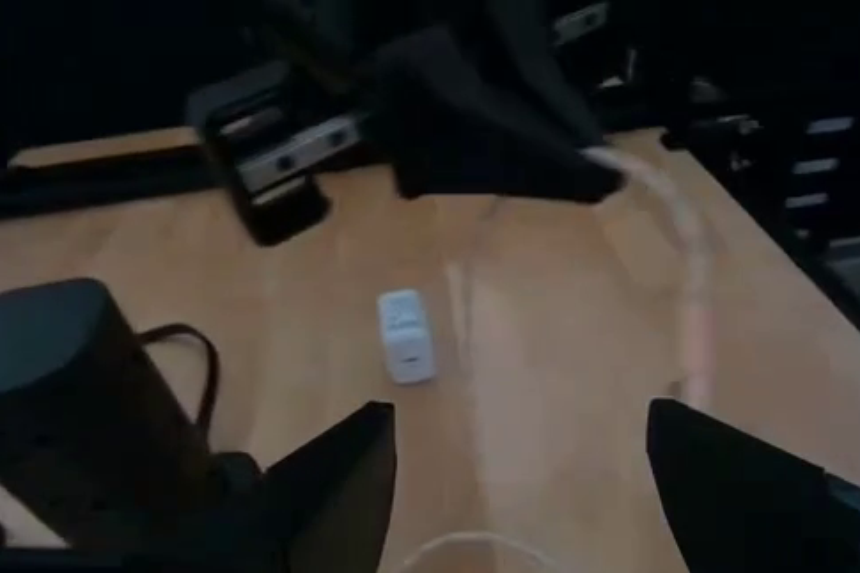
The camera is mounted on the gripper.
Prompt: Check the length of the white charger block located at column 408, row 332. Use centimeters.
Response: It comes to about 5.9 cm.

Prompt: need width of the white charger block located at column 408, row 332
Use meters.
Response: 0.029 m or so.

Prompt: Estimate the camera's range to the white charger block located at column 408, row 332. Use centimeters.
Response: The depth is 34.1 cm.

